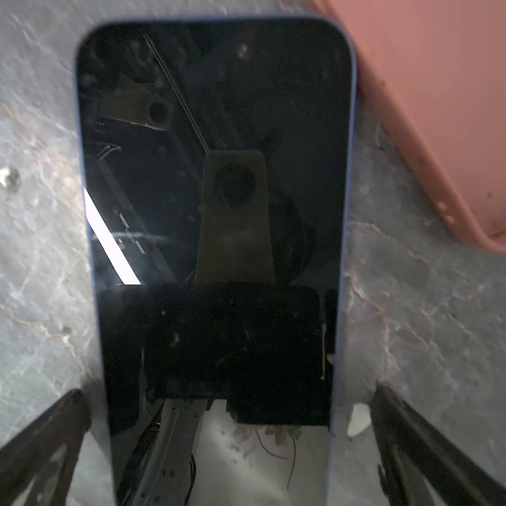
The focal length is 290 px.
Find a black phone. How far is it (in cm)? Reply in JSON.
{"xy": [215, 106], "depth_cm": 7.6}
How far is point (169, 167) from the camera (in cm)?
7.9
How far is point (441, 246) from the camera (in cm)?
8.9
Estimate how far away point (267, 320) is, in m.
0.09
